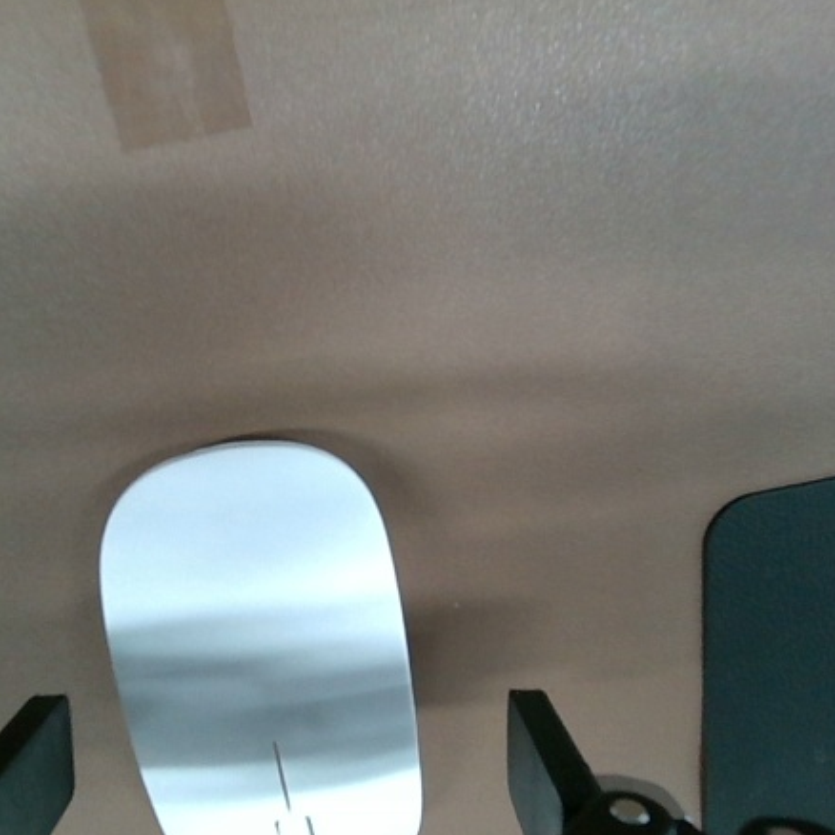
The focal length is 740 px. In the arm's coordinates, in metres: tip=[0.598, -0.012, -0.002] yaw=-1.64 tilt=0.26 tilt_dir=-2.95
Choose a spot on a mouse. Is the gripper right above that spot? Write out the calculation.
Mouse: at (262, 630)
Spot straight below the gripper: (293, 707)
Gap right in the picture ≈ -0.005 m
Gap up in the picture ≈ 0.025 m
Picture right, in the arm's axes = (cos(yaw), sin(yaw)) = (cos(-1.64), sin(-1.64)) = (-0.069, -0.998)
Picture up, in the arm's axes = (-sin(yaw), cos(yaw)) = (0.998, -0.069)
Move = gap right · picture right + gap up · picture up = -0.005 · (-0.069, -0.998) + 0.025 · (0.998, -0.069) = (0.025, 0.003) m
Goal = tip + move = (0.598, -0.012) + (0.025, 0.003) = (0.623, -0.009) m
Distance to move = √(0.025² + 0.003²) = 0.025 m
Lined up (within 0.02 m)? 0.025 ≥ 0.02, so no
